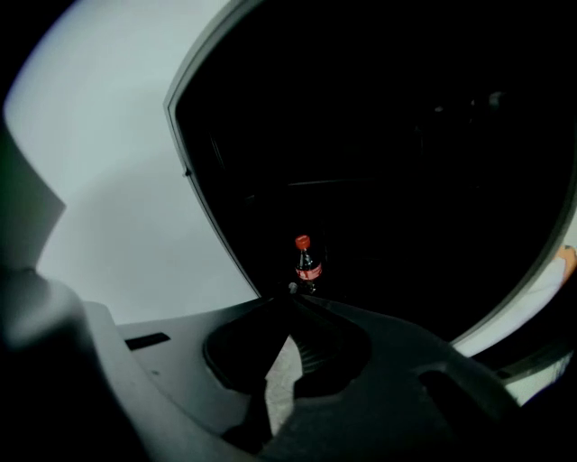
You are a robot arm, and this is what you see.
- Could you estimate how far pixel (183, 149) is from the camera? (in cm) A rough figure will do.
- 12 cm
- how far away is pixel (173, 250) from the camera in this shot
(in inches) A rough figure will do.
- 16 in
